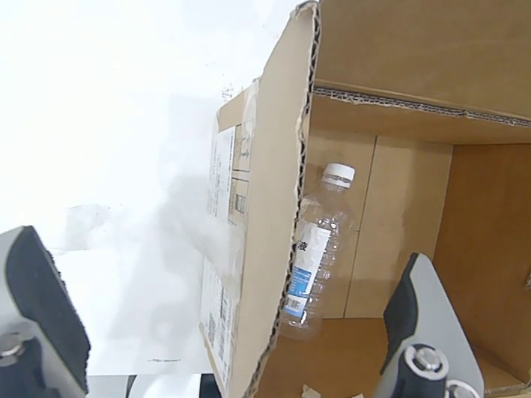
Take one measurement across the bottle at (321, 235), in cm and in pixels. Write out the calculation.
True span: about 18.1 cm
Edge pixels: (300, 339), (336, 163)
Span in the image = sqrt((336 - 300)^2 + (339 - 163)^2) = 180 px
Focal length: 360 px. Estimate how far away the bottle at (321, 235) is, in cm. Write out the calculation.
Depth = focal length * true span / span in the image = 360 * 18.1 / 180 = 36.2 cm
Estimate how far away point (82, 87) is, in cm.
33.0
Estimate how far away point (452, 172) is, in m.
0.43
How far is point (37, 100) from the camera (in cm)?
32.3
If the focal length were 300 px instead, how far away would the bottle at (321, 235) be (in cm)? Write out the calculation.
Depth = focal length * true span / span in the image = 300 * 18.1 / 180 = 30.2 cm
